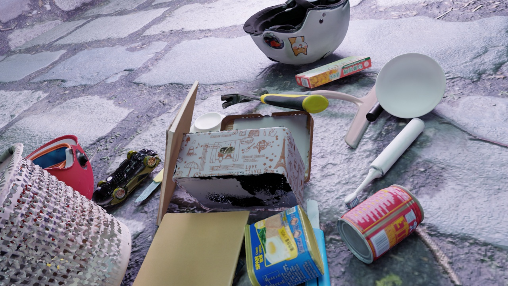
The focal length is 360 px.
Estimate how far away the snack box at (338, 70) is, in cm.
83.7
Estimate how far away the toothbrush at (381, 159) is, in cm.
58.6
